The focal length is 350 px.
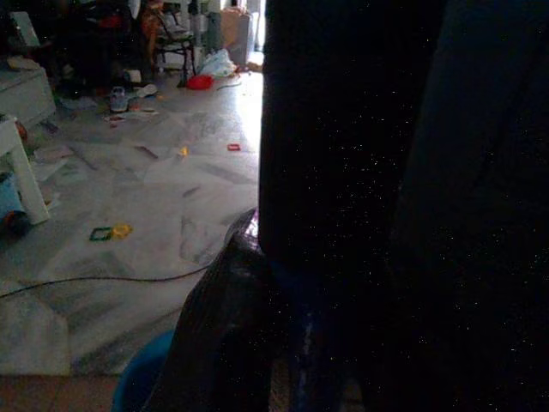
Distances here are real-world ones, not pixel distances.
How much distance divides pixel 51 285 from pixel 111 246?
0.213 m

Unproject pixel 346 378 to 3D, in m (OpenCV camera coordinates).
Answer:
(0.014, 0.034, 0.067)

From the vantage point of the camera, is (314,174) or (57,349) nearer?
(314,174)

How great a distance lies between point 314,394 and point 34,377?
3.388 feet

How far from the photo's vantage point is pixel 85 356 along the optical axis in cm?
87.7

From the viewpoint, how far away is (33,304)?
3.235ft

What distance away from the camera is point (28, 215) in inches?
48.88

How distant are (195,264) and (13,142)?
69.9 centimetres

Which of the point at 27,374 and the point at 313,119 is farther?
the point at 27,374

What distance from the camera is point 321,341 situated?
0.206 feet

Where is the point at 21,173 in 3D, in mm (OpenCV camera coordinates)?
(-843, -93, 1172)

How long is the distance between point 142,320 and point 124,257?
27.9 centimetres

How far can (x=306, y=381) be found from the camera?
65 mm

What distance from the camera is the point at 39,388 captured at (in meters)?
0.817

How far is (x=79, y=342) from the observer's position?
90.4 cm

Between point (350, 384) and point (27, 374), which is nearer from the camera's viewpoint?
point (350, 384)

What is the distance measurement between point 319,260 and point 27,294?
48.01 inches

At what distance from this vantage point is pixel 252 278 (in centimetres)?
6.1

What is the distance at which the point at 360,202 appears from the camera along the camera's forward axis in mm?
57

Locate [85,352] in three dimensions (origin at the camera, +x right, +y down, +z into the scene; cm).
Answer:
(-47.5, 38.3, 88.4)

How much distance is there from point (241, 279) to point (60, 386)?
39.39 inches
